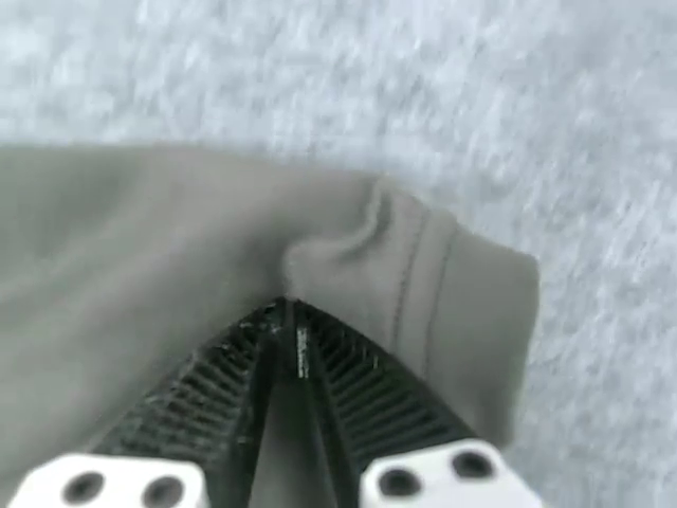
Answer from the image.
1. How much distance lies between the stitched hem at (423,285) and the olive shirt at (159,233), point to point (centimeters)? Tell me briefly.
Best guess: 6.8 cm.
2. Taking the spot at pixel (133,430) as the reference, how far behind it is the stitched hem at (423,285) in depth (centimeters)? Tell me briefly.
Just about 4.0 cm.
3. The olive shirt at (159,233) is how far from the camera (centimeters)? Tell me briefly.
Estimated at 12.0 cm.
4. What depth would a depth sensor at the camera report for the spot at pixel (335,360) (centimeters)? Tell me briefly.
Roughly 10.7 cm from the viewpoint.
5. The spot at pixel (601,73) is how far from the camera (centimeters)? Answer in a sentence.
The camera is 12.5 cm from the spot at pixel (601,73).
